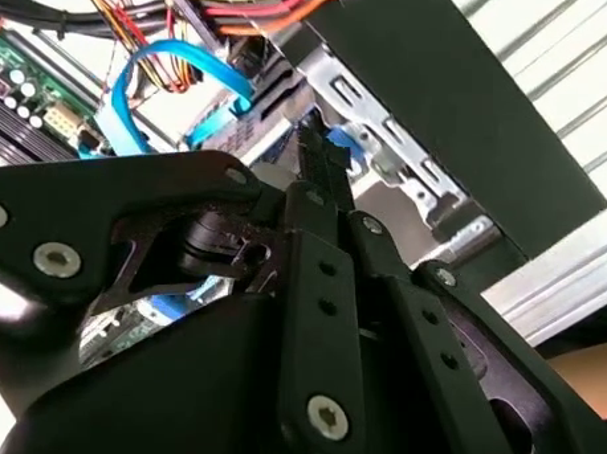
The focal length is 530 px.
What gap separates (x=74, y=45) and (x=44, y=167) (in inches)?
10.82

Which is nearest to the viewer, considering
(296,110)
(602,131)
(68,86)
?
(296,110)

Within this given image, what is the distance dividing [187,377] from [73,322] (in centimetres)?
1.7

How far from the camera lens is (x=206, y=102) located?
34.1cm

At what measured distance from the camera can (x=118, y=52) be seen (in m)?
0.318

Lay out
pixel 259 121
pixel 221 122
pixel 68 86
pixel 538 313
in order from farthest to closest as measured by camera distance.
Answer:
1. pixel 538 313
2. pixel 68 86
3. pixel 221 122
4. pixel 259 121

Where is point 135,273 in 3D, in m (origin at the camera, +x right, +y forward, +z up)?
(-0.032, 0.100, -0.009)

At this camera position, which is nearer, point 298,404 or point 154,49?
point 298,404

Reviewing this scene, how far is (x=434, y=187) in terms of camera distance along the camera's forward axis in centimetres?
20.0

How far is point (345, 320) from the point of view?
0.274ft

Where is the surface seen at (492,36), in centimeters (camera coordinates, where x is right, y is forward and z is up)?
(12.3, 34.1, 12.5)

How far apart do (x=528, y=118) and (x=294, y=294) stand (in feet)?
0.444

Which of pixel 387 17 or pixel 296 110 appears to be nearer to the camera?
pixel 387 17

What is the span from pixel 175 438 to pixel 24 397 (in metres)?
0.021

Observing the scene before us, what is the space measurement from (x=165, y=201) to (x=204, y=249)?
0.066ft

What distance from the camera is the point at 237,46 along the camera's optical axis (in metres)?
0.301

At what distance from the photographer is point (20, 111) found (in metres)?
0.316

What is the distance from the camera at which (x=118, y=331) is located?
43.5 centimetres

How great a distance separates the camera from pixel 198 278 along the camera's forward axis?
0.363ft

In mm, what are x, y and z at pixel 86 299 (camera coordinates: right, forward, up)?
(-29, 69, -10)

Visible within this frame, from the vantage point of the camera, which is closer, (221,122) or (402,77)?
(402,77)

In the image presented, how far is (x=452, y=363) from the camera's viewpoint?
8.8cm

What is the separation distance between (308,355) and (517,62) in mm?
339
